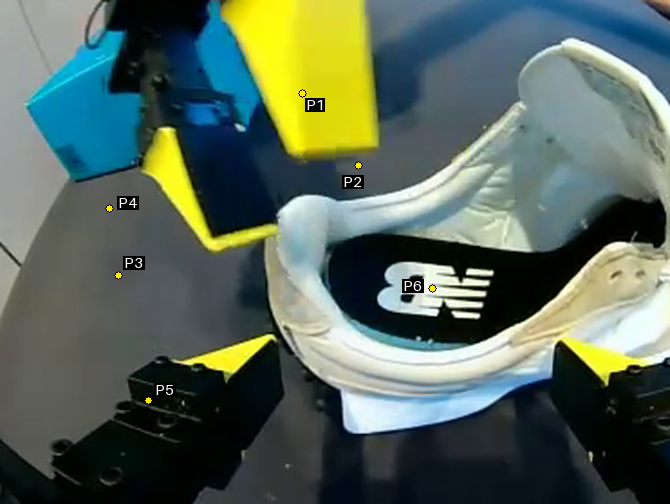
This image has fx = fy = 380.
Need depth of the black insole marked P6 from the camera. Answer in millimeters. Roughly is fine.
155 mm

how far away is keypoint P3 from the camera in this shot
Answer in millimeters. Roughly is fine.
318 mm

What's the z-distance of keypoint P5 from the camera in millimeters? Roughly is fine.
69 mm

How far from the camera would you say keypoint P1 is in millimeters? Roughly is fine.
63 mm

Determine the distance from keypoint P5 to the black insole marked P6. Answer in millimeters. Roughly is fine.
118 mm

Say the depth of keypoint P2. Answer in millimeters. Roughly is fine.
315 mm

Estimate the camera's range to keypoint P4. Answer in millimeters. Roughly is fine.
389 mm

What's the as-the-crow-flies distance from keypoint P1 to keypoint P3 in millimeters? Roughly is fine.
328 mm

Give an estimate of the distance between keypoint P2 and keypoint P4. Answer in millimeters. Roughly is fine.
297 mm

